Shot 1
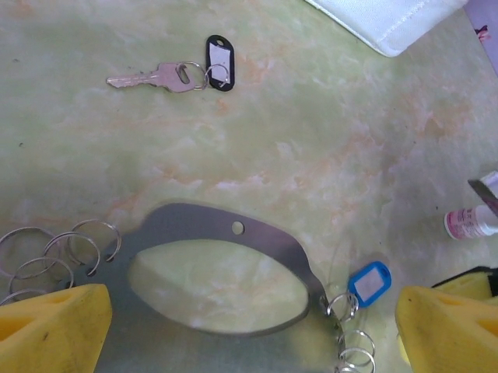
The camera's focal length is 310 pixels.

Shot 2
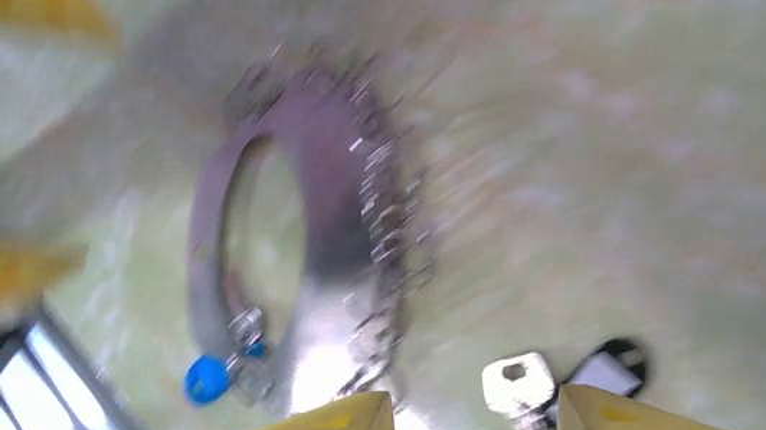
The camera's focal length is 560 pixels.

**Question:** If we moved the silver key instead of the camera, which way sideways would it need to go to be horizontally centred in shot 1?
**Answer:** right

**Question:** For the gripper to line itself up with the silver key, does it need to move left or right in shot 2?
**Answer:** right

